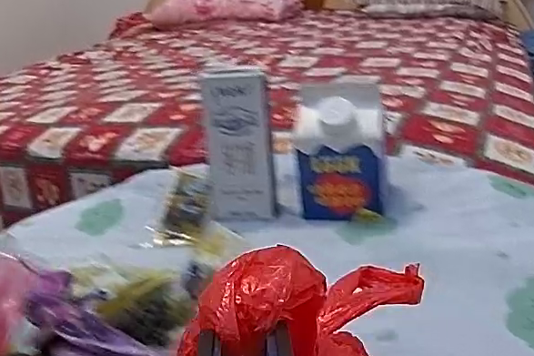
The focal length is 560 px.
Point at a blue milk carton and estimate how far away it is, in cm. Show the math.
Location: (340, 145)
Opposite edges: (294, 154), (386, 149)
Size in pixels = √((386 - 294)² + (154 - 149)²) = 92 px
Real size ≈ 7.5 cm
Depth = focal length · real size / size in pixels = 560 · 7.5 / 92 = 45.7 cm
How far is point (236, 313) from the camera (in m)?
0.122
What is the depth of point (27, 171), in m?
0.898
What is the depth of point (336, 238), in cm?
44.2
